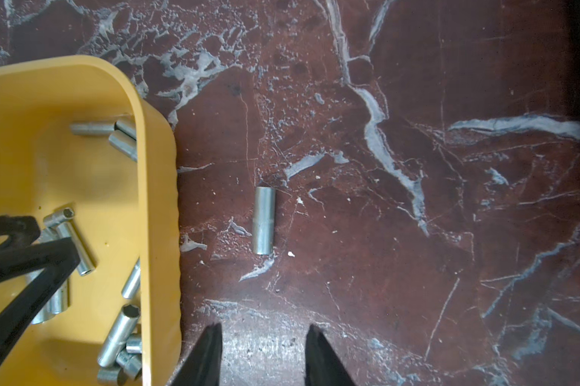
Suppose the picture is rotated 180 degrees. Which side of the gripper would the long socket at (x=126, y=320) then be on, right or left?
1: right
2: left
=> 1
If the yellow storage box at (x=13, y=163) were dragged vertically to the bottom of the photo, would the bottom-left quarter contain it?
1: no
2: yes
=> 2
